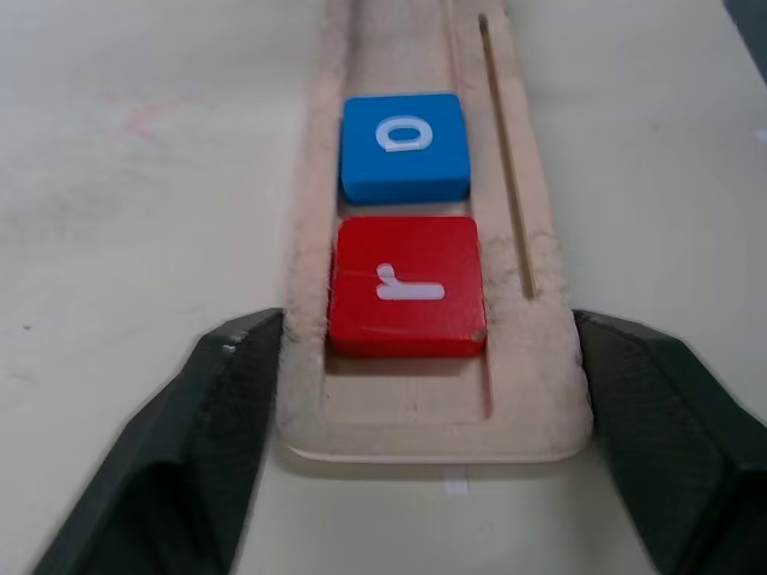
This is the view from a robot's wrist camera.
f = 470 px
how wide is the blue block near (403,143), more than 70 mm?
no
